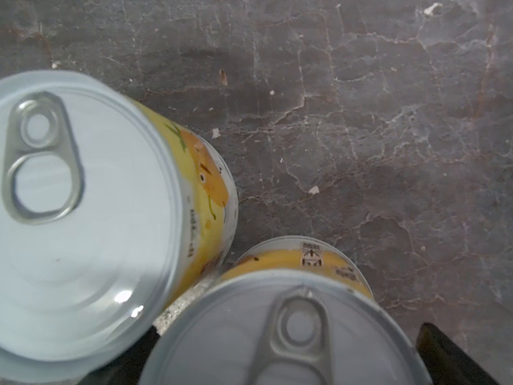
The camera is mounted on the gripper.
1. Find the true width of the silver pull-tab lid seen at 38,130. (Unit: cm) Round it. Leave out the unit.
2
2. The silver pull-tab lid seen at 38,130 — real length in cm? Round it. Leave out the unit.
3
